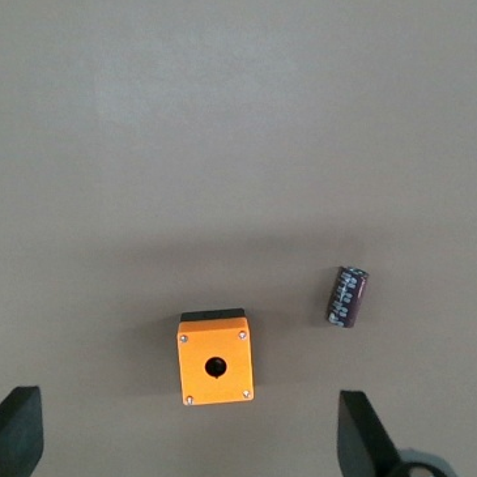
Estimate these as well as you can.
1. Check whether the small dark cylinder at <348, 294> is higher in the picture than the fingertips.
Yes
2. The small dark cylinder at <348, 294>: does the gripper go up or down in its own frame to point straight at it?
Down
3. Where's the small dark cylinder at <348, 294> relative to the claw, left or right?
Right
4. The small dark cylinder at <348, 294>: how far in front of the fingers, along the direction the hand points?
Approximately 14.6 inches
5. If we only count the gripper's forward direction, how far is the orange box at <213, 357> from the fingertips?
Approximately 13.4 inches
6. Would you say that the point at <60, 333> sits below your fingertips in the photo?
No
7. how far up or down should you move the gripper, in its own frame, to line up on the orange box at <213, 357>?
Down: 4.8 inches
